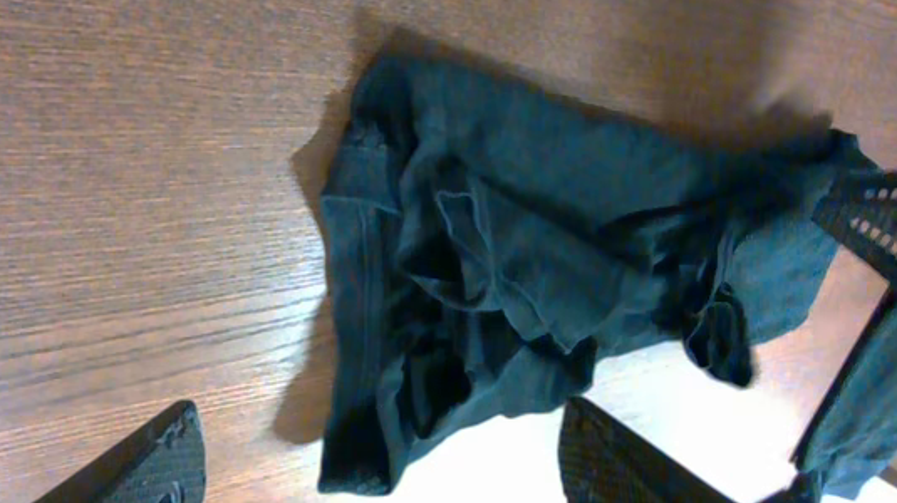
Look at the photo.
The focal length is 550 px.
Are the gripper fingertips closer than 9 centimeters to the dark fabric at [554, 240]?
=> No
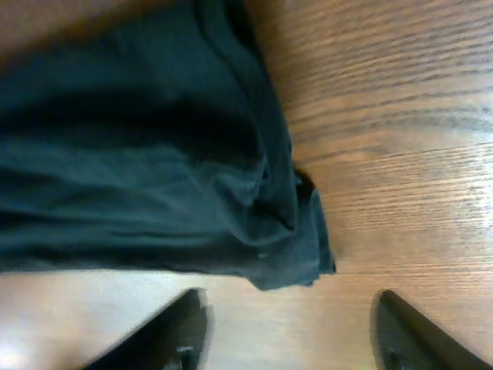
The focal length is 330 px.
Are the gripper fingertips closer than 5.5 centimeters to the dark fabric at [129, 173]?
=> No
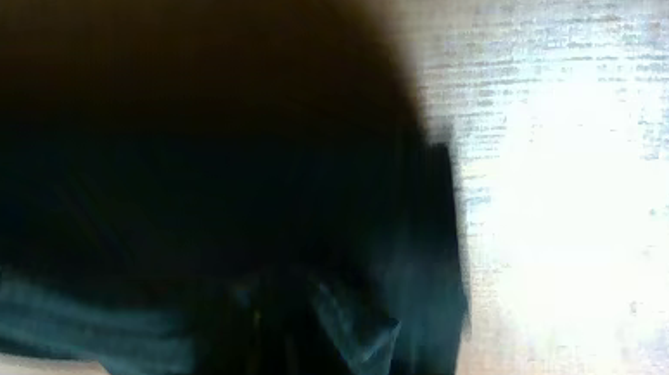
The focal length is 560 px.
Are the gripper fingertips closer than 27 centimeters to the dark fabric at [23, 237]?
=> Yes
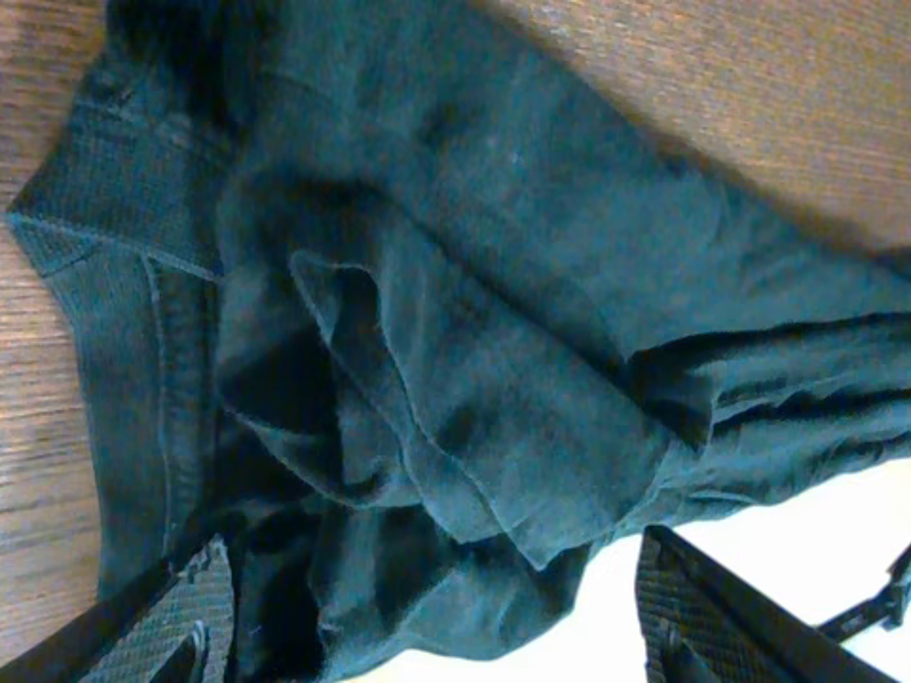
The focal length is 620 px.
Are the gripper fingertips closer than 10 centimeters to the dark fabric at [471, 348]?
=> Yes
